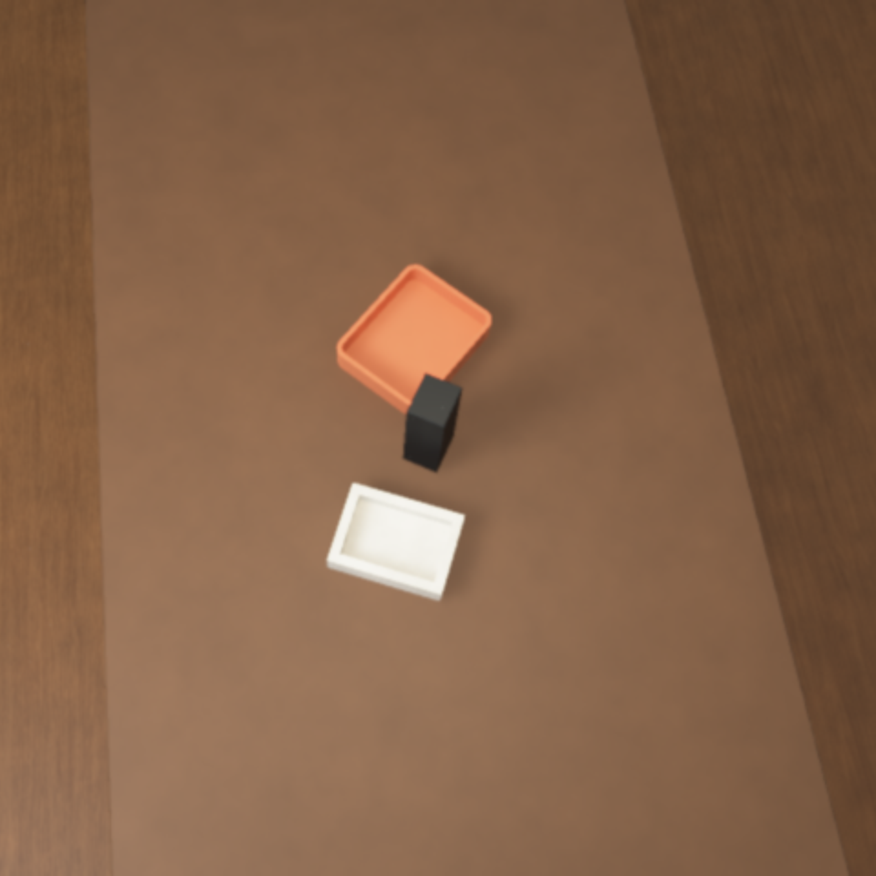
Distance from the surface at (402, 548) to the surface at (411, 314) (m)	0.24
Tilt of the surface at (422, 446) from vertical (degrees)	0
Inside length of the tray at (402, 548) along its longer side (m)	0.09
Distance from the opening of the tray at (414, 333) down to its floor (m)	0.02
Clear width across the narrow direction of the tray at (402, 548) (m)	0.06
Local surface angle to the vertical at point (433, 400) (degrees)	90
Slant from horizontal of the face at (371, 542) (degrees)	0
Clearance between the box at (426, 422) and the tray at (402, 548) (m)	0.04
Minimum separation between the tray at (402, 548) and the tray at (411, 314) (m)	0.09
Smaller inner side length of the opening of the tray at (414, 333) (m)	0.09
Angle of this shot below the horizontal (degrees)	67
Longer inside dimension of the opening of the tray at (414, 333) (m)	0.12
